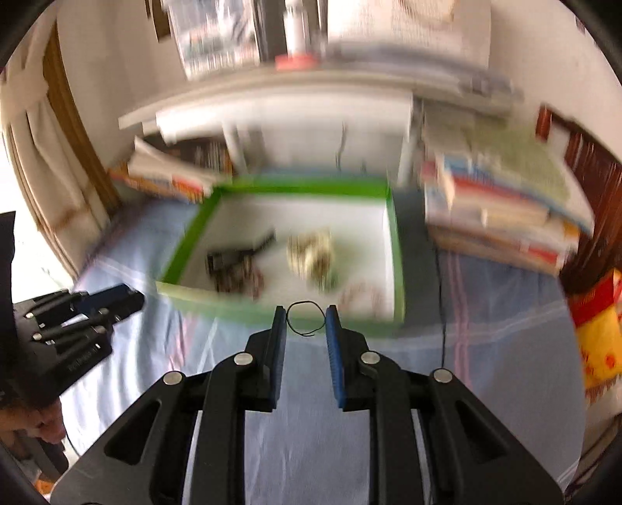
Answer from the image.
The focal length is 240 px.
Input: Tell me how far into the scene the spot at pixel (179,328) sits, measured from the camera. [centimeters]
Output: 29.0 cm.
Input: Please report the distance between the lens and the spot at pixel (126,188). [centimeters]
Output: 45.8 cm.
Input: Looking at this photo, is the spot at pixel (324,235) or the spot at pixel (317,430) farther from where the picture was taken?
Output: The spot at pixel (324,235).
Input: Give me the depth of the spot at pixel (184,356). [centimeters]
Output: 26.4 cm.
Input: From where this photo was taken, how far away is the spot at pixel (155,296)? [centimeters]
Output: 32.2 cm.
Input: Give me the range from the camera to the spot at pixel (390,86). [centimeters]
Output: 14.2 cm.
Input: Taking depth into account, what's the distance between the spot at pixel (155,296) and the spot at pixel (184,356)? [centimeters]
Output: 12.0 cm.
